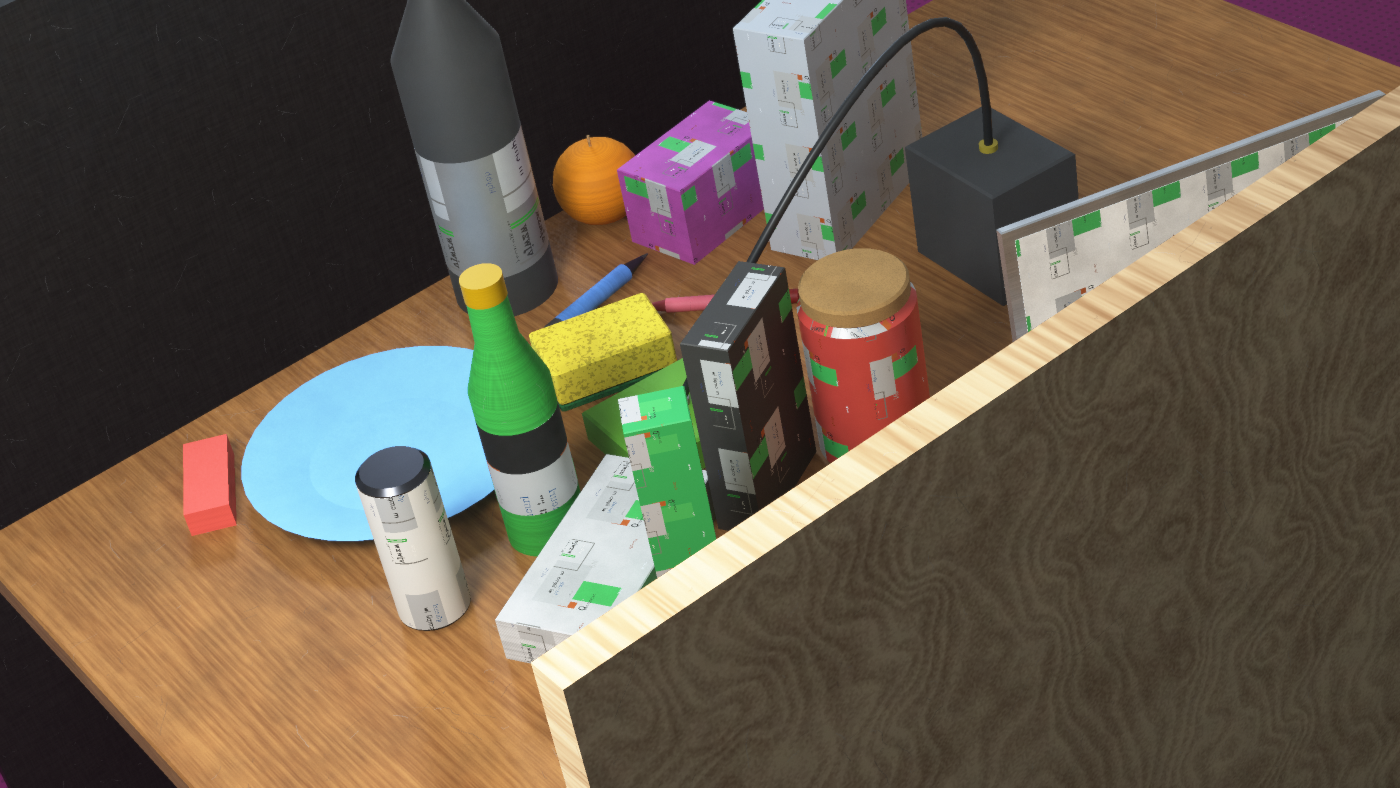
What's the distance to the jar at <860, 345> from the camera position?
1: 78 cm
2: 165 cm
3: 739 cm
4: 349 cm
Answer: 2
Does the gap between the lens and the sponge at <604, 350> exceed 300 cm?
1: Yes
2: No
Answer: 2
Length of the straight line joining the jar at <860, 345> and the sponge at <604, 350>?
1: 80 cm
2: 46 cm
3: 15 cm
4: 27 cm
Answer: 4
